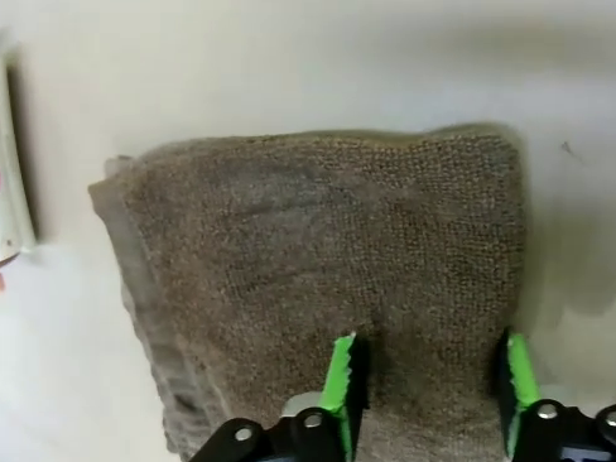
Query: How far is the folded brown cloth at pixel (318,239) from where the picture was taken? Give it in cm. Number only.
Result: 14.7
Query: Compute the norm of the vector from point (347,304) to the folded brown cloth at pixel (318,239). Give it in cm. Number only.
Result: 2.4
Query: Would you say point (34,248) or point (347,304) is farther from the camera?
Result: point (34,248)
Query: What's the depth of point (408,159) in this frame? Give it in cm. Number only.
Result: 12.8
Query: What is the depth value of point (25,203)? Give it in cm. Number only.
Result: 21.8
Query: What's the distance from my viewpoint to point (224,391)? Give it in cm. Number only.
Result: 18.1
Query: What is the depth value of point (126,426)? Give it in cm. Number only.
Result: 24.4
